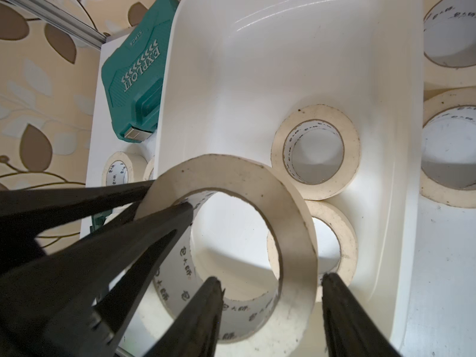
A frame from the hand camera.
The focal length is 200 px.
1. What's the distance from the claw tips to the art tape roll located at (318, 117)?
21.5cm
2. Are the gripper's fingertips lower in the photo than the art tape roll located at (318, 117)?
yes
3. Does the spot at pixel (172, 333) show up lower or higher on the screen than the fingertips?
lower
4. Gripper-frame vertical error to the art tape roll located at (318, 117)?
up: 3.5cm
